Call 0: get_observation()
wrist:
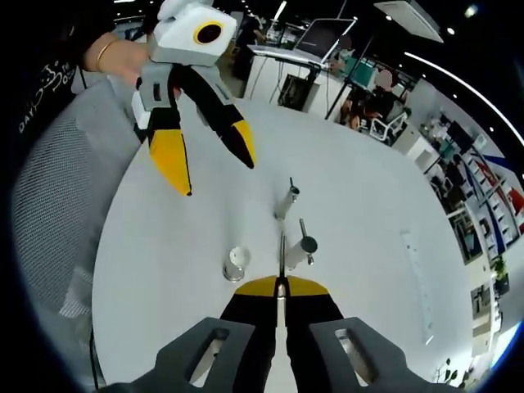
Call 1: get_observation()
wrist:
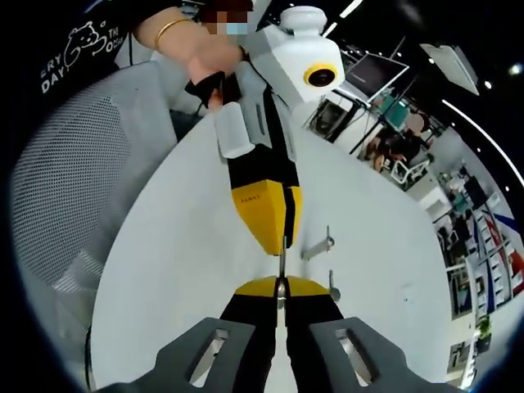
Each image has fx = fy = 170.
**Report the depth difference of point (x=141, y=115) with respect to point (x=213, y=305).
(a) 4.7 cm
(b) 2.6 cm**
(b) 2.6 cm

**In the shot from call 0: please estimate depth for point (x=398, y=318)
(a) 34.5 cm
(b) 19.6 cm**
(b) 19.6 cm

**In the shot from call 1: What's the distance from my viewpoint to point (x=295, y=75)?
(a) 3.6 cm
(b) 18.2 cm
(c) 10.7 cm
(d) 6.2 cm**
(c) 10.7 cm

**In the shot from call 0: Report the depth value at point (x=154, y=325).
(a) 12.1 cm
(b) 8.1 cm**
(a) 12.1 cm

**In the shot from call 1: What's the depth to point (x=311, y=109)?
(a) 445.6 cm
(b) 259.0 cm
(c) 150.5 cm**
(c) 150.5 cm

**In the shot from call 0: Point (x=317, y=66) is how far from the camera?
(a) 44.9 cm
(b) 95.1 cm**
(a) 44.9 cm

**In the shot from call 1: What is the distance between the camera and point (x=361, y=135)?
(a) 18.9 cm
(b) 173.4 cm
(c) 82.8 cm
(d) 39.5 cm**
(b) 173.4 cm

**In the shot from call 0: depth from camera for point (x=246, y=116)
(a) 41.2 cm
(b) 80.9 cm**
(a) 41.2 cm

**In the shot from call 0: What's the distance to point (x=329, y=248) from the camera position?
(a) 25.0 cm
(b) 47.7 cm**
(a) 25.0 cm

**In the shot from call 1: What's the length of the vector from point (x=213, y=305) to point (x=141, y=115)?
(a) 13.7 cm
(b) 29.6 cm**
(b) 29.6 cm

